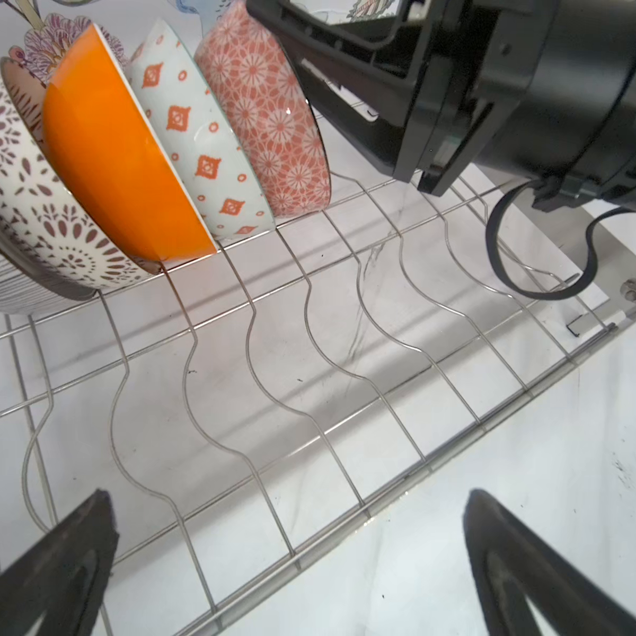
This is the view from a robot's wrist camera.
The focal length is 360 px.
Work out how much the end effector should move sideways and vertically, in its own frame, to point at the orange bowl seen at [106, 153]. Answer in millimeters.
left by 77, up by 75
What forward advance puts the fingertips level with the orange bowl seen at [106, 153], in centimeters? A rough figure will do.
10
